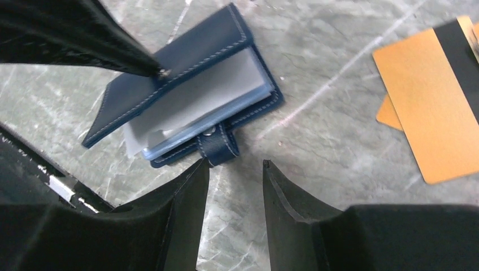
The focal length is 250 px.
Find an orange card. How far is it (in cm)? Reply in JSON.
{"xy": [428, 65], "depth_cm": 14.3}
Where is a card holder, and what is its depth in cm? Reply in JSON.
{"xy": [180, 112], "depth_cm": 15.5}
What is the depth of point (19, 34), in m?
0.077
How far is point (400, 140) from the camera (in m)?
0.146
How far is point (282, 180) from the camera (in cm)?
10.7
